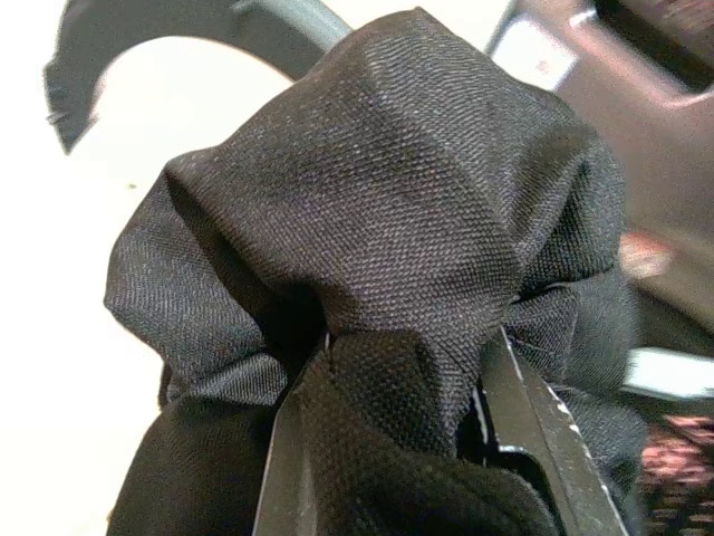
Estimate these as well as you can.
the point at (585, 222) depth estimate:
10.9cm.
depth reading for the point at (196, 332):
10.8cm.
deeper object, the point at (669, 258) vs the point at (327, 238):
The point at (669, 258).
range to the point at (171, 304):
10.8cm.
